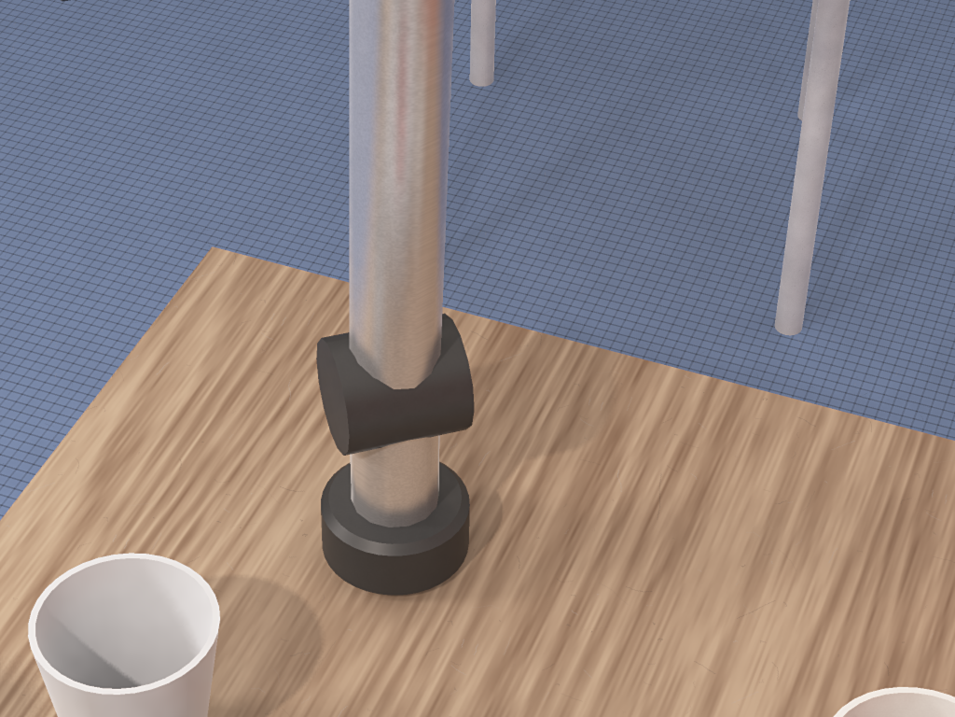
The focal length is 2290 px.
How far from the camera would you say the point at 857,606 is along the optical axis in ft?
3.64

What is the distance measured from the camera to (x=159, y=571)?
1.01m

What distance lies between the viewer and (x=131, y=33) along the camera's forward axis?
271.9cm

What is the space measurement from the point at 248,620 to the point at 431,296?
198mm

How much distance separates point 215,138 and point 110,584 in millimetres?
1590

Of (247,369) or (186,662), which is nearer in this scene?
(186,662)

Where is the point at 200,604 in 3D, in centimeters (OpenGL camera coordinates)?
(-12.1, -10.8, -100.2)

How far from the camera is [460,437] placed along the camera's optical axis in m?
1.20

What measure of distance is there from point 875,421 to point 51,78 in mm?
1633

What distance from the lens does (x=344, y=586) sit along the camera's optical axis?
1.11 metres

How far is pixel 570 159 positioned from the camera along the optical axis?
8.344ft

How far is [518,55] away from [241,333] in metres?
1.49

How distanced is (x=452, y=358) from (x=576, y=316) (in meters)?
1.30

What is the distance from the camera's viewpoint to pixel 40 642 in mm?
981

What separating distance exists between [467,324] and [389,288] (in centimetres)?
27.4

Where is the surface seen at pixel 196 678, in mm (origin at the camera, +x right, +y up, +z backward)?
(-119, -135, -970)

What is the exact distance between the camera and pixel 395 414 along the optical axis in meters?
1.04

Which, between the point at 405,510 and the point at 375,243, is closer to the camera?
the point at 375,243

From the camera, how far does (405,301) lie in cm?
100.0

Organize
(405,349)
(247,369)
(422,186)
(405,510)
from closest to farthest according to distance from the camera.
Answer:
(422,186) < (405,349) < (405,510) < (247,369)

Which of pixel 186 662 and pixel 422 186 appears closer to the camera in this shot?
pixel 422 186

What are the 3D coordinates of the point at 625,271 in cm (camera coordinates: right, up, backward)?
(15.5, 9.1, -239.4)

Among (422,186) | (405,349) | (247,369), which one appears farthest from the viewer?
(247,369)
